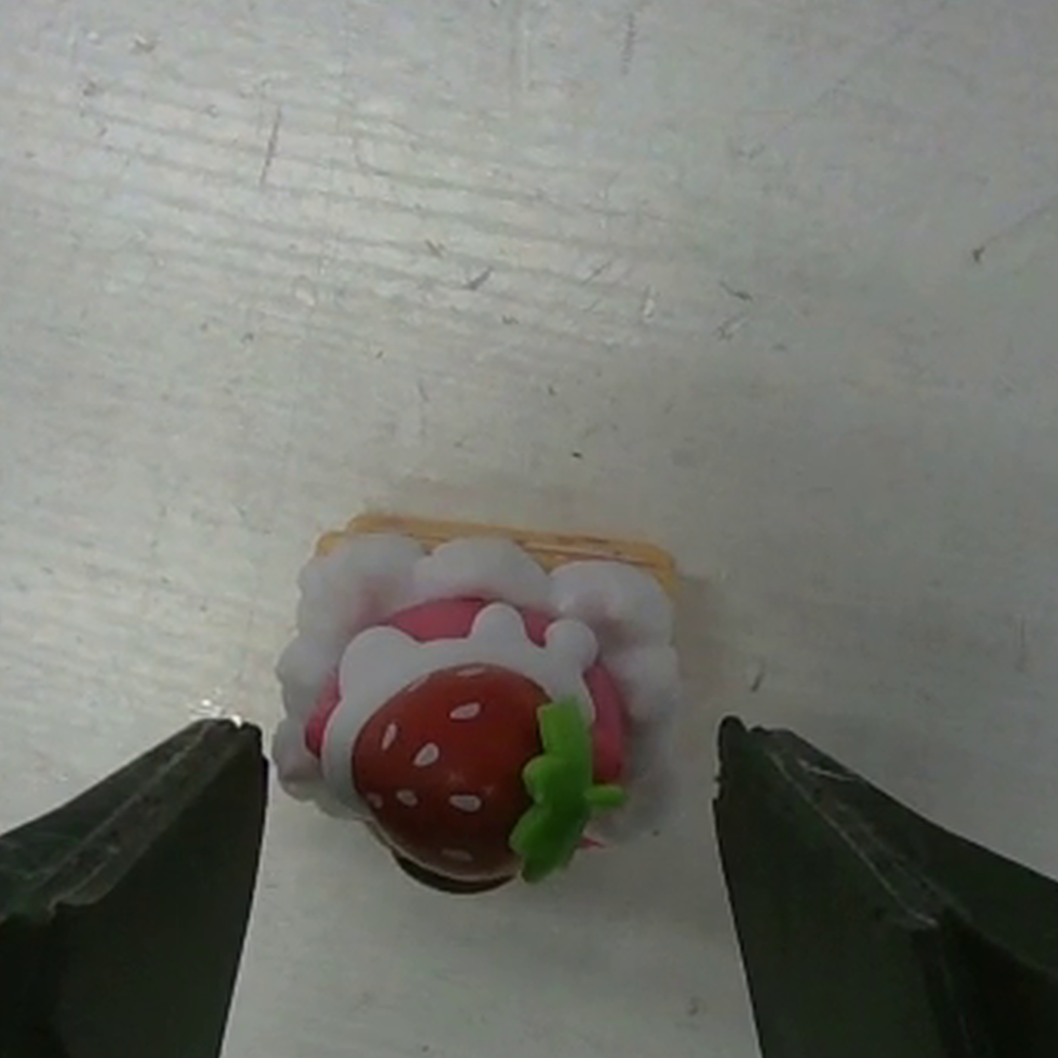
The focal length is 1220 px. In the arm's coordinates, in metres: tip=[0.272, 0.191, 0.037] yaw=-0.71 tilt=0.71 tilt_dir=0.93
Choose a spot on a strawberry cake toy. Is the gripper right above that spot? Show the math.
Strawberry cake toy: pixel (476, 673)
Going straight down, the gripper lands at: (469, 697)
Gap right in the picture ~ 0.002 m
Gap up in the picture ~ 0.010 m
Picture right, in the arm's axes = (cos(yaw), sin(yaw)) = (cos(-0.71), sin(-0.71)) = (0.758, -0.652)
Picture up, in the arm's axes = (-sin(yaw), cos(yaw)) = (0.652, 0.758)
Move = gap right * picture right + gap up * picture up = 0.002 * (0.758, -0.652) + 0.010 * (0.652, 0.758) = (0.008, 0.006) m
Target = tip + move = (0.272, 0.191) + (0.008, 0.006) = (0.280, 0.197) m
Distance to move = sqrt(0.008**2 + 0.006**2) = 0.010 m
Lined up (within 0.02 m)? 0.010 < 0.02, so yes
